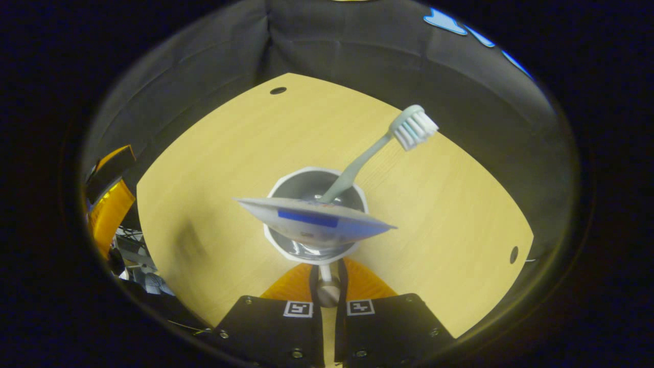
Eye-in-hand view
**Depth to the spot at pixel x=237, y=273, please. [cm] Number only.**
21.6

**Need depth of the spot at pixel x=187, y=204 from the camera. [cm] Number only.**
27.2

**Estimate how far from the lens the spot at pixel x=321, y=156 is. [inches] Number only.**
12.2

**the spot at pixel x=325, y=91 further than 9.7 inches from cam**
Yes.

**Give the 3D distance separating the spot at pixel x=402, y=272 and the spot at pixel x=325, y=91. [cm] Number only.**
54.7

